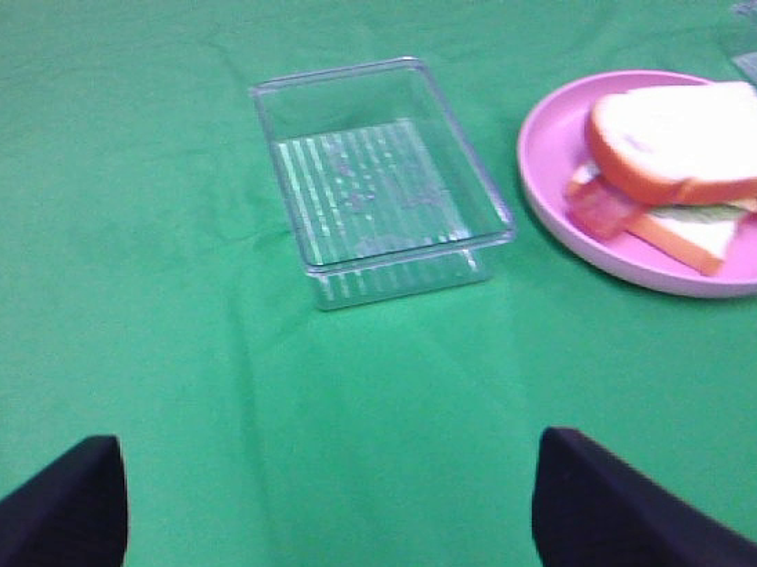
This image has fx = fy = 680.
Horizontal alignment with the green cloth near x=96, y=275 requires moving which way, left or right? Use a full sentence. Relative to the gripper, the green cloth near x=96, y=275 is on the left.
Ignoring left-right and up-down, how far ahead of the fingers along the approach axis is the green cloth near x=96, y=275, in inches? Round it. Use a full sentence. In the gripper's forward direction, the gap from the tips to the green cloth near x=96, y=275 measures 13 in.
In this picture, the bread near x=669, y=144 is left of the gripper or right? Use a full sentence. In this image, the bread near x=669, y=144 sits on the gripper's right.
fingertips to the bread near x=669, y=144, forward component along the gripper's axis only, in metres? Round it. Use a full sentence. The gripper's remaining advance to be level with the bread near x=669, y=144 is 0.35 m.
